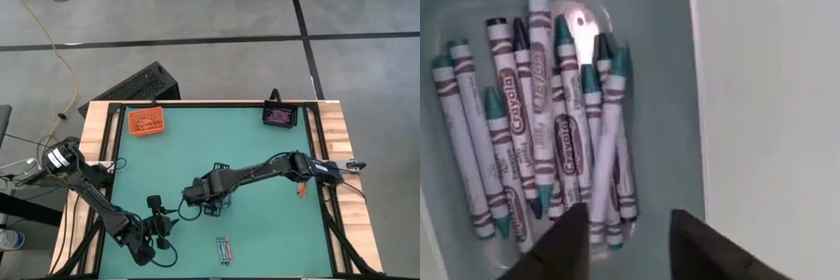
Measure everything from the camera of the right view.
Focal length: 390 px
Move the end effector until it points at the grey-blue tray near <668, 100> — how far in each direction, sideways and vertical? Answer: Right 17 millimeters, then up 25 millimeters
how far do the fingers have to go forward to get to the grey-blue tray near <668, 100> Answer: 54 millimeters
